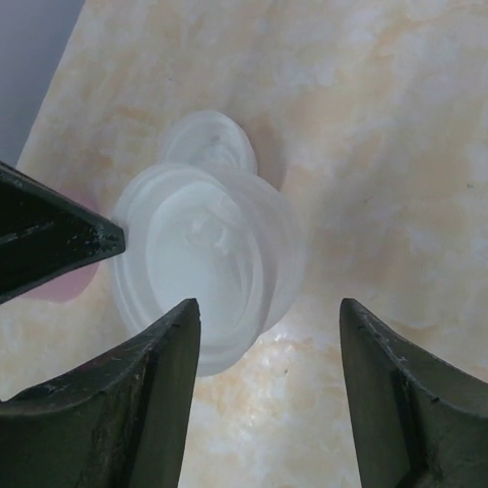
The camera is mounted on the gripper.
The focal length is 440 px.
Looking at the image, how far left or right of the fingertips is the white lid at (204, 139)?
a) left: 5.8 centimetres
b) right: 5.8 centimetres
a) left: 5.8 centimetres
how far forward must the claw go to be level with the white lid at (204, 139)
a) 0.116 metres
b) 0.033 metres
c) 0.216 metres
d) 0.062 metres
c) 0.216 metres
